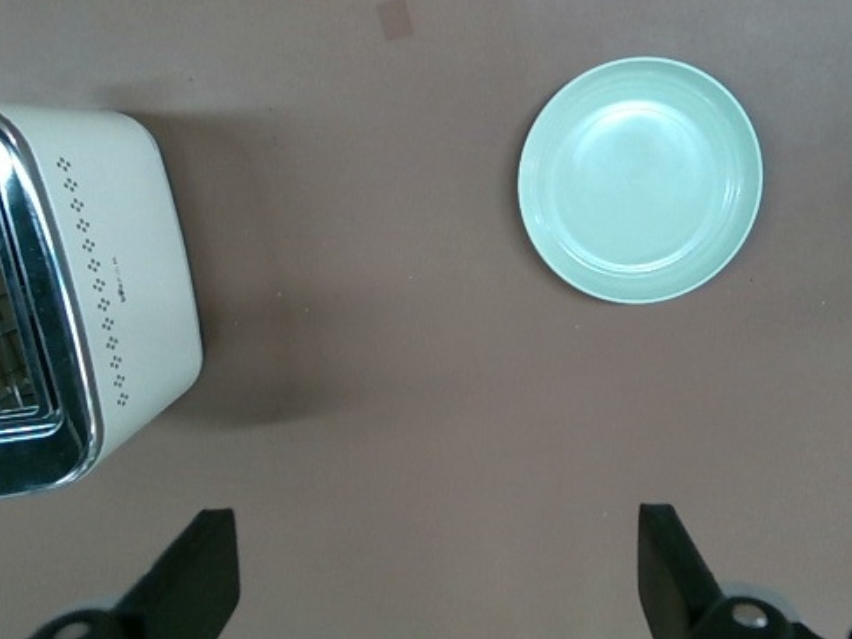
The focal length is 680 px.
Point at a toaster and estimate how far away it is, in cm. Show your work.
Position in the image: (62, 326)
Endpoints: (61, 111), (61, 484)
Size in the image = 484 − 111 = 373 px
Actual size ≈ 24.4 cm
Depth = focal length × actual size / size in the image = 680 × 24.4 / 373 = 44.5 cm
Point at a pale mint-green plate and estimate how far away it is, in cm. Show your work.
Position in the image: (641, 170)
Endpoints: (518, 180), (761, 180)
Size in the image = 761 − 518 = 243 px
Actual size ≈ 20.0 cm
Depth = focal length × actual size / size in the image = 680 × 20.0 / 243 = 56.0 cm
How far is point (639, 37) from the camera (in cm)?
55.4
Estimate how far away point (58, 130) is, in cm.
43.6
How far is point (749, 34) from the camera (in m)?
0.55
